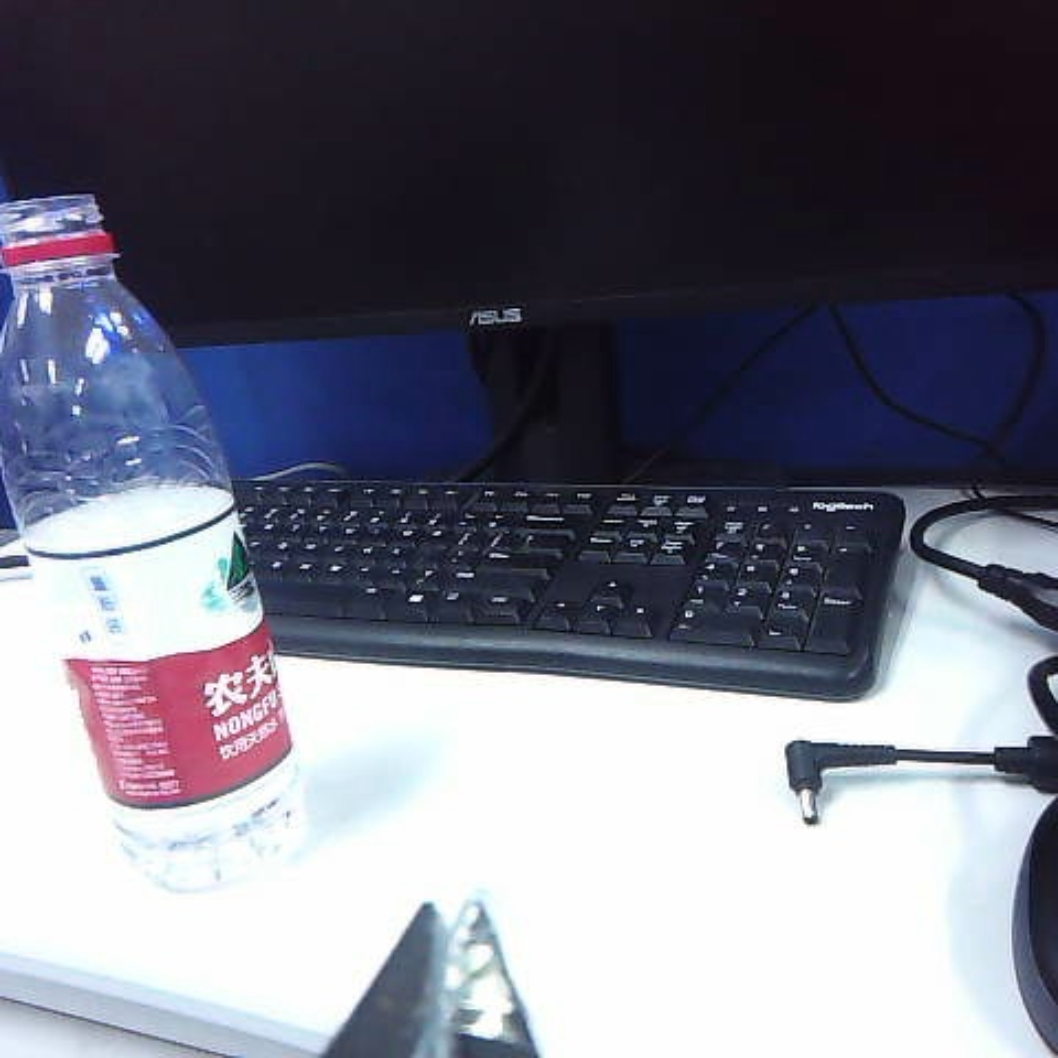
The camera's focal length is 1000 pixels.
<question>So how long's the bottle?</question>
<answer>9 inches</answer>
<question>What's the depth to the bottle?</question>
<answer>11 inches</answer>
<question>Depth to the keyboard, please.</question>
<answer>18 inches</answer>
